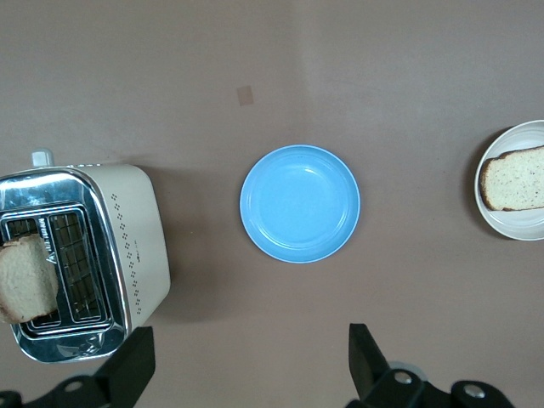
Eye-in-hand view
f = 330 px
Operator: With an aperture of 320mm, is the gripper wide enough for the blue plate seen at (299, 199)?
Robot: Yes
Operator: Toward which side of the image, left or right, must the toaster move to be horizontally centred?
Robot: right
Operator: From the toaster seen at (93, 212) to the bread slice seen at (29, 280): what is the 3D move in camera-relative left/right, up/down and forward/back? Answer in millimeters. Roughly is fine.
Robot: 78 to the left; 82 down; 0 forward
Operator: The blue plate seen at (299, 199) doesn't move. Which way, right or left, does the bread slice need to travel in the image to reach it?
Robot: right
